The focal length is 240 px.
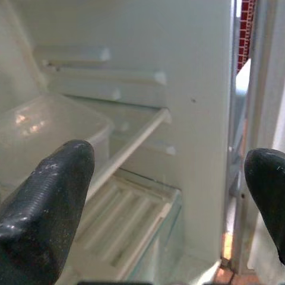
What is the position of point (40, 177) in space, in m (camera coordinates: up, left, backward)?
(-0.010, 0.028, -0.068)

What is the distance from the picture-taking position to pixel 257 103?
261mm

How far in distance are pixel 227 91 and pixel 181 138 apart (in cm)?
10.4

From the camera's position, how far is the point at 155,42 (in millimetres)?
276

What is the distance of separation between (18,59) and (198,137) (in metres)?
0.32

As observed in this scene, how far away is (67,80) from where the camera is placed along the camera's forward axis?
394mm

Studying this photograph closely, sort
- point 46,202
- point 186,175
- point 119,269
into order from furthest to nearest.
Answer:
point 186,175
point 119,269
point 46,202

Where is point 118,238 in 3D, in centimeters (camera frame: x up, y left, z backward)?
(-14.8, 3.7, -37.0)

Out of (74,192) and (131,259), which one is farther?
(131,259)

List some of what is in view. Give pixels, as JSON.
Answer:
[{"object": "pale inner shelves", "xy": [135, 134]}]

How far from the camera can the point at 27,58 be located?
1.326 feet

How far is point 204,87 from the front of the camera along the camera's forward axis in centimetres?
28.2

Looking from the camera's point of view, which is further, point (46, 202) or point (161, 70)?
point (161, 70)

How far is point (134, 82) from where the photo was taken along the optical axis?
331mm

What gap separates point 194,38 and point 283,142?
5.92 inches

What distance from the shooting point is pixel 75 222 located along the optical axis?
0.265 ft

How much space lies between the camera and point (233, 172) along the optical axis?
1.169ft

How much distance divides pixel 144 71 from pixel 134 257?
262 millimetres
